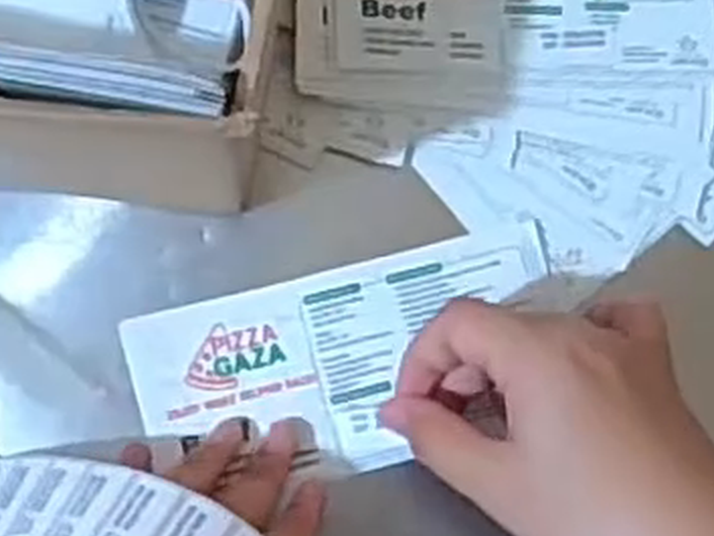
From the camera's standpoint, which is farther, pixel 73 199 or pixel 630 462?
pixel 73 199

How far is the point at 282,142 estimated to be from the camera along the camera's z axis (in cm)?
44.1

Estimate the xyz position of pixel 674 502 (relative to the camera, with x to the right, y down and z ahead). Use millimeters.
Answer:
(91, 67, 336)

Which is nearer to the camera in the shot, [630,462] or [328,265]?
[630,462]

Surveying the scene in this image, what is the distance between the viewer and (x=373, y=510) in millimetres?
421

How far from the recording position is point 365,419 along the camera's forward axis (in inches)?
16.52

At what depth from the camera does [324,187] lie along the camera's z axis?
442 mm

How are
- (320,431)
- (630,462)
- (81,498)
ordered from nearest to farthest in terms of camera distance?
(630,462) < (81,498) < (320,431)

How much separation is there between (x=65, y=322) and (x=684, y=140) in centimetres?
23.6

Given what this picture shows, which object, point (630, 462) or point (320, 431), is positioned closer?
point (630, 462)

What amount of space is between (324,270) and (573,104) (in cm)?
11.2

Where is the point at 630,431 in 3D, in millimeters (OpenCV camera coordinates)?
(79, 47, 342)

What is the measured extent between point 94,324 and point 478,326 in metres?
0.14

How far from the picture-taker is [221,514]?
1.200ft

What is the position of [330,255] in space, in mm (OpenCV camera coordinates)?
(-9, -4, 440)

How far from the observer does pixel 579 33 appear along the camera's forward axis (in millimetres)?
453

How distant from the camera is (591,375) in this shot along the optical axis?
13.74 inches

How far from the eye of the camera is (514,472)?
1.172ft

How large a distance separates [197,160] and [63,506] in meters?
0.13

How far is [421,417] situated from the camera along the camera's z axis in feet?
1.28

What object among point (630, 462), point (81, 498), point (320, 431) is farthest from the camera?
point (320, 431)

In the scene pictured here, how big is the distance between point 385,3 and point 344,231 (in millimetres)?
86
